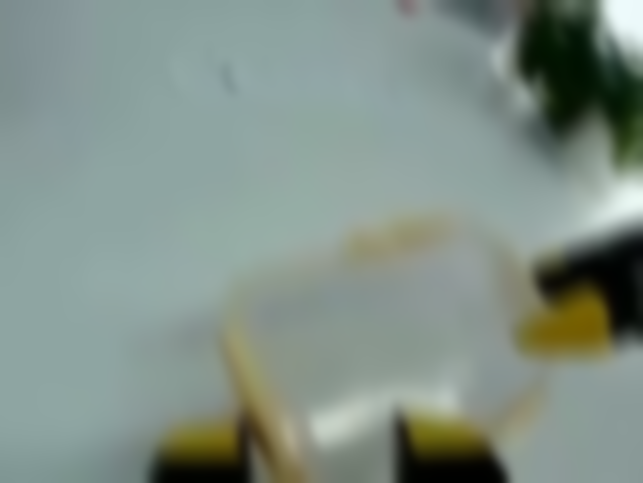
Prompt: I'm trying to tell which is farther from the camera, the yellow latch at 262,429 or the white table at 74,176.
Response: white table

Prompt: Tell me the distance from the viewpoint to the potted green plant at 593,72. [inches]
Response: 16.2

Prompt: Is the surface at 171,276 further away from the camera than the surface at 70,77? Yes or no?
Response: no

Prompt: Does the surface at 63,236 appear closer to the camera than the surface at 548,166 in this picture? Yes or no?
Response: yes

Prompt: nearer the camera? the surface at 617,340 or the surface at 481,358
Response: surface at 617,340

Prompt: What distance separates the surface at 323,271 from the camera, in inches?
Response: 9.6

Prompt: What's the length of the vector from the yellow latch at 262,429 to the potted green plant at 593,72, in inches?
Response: 24.5

